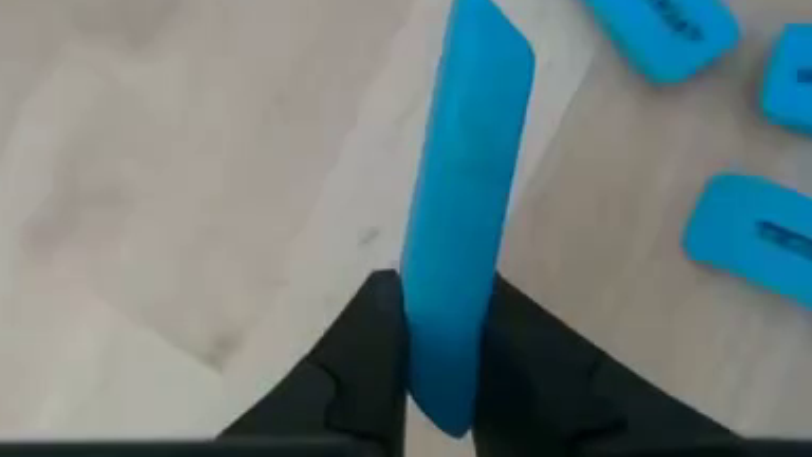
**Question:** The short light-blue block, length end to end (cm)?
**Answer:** approximately 5.2 cm

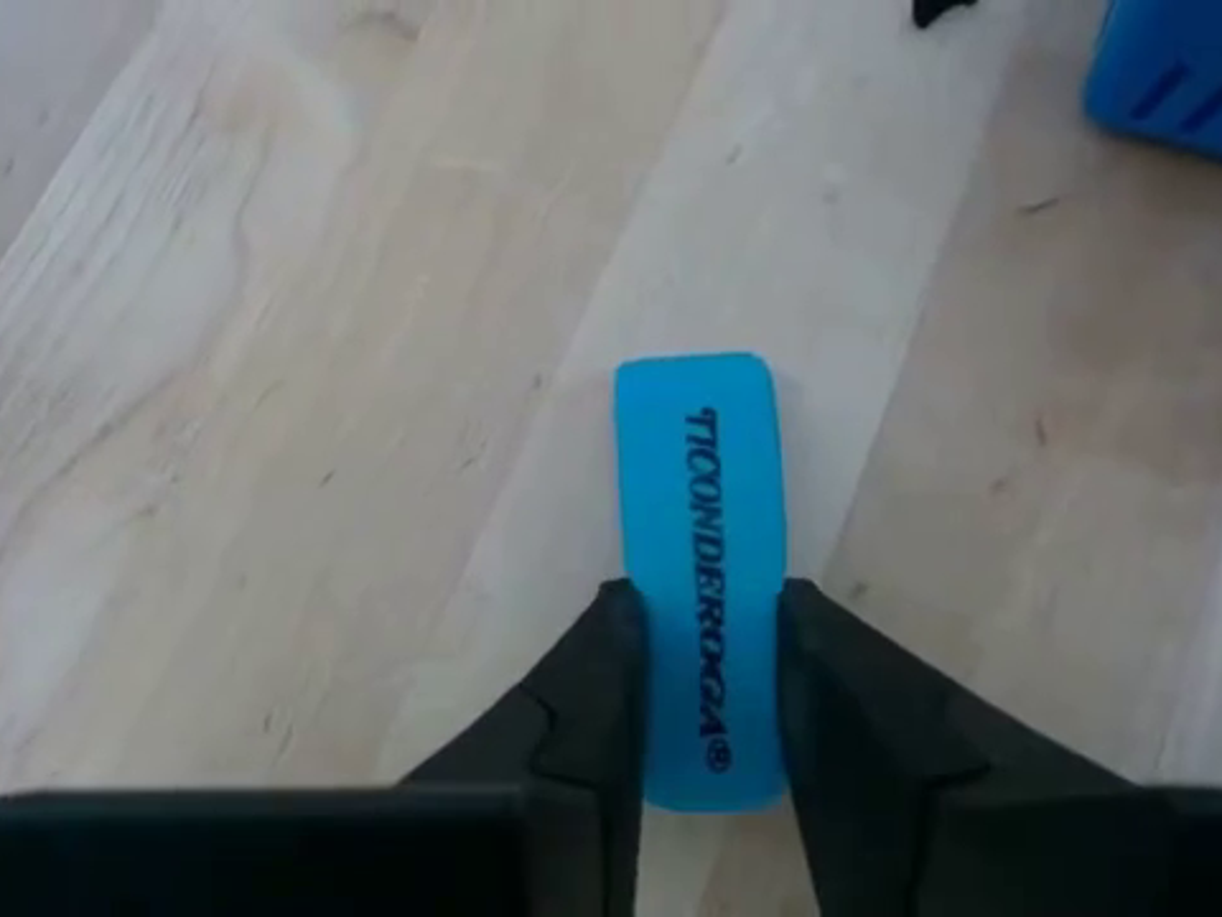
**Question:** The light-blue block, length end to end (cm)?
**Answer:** approximately 5.5 cm

